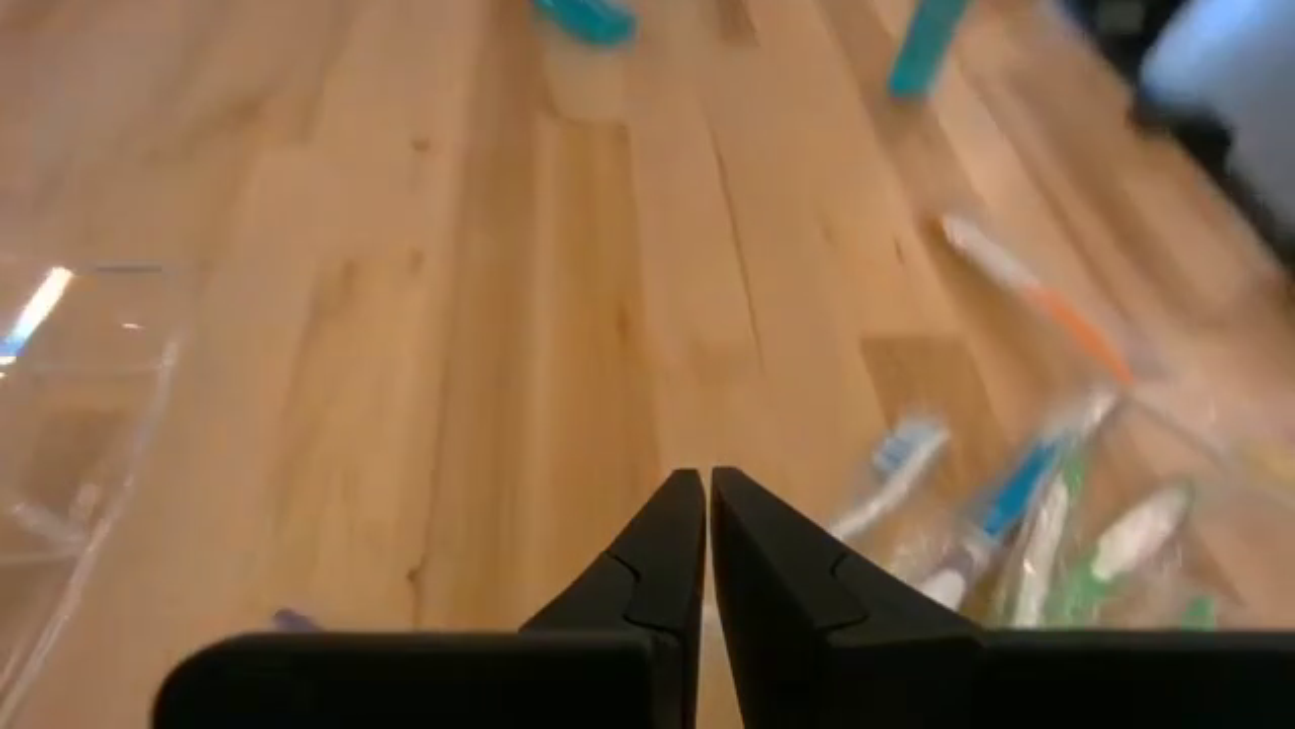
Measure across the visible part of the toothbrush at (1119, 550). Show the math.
True size: about 1.6 cm
Opposite edges: (1102, 534), (1137, 568)
Size in pixels = sqrt((1137 - 1102)^2 + (568 - 534)^2) = 49 px
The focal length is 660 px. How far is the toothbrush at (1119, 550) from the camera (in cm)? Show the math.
Depth = focal length * true size / size in pixels = 660 * 1.6 / 49 = 21.6 cm
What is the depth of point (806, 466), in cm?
23.5
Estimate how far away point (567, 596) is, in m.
0.065
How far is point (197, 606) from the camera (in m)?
0.188
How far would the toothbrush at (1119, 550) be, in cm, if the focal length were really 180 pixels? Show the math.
Depth = focal length * true size / size in pixels = 180 * 1.6 / 49 = 5.9 cm
